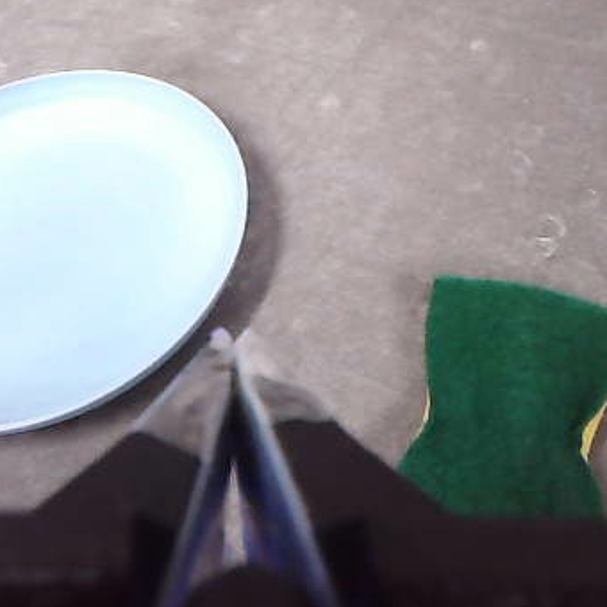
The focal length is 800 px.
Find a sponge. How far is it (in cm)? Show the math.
Location: (525, 357)
Edge pixels: (429, 390), (601, 413)
Size in the image = √((601 − 429)² + (413 − 390)²) = 174 px
Physical size ≈ 5.6 cm
Distance = focal length × physical size ÷ size in the image = 800 × 5.6 ÷ 174 = 25.7 cm
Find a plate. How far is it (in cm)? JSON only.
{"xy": [40, 241], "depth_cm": 38.0}
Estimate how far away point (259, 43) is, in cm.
45.2
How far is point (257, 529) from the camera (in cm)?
10.4
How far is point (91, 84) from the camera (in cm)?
42.1
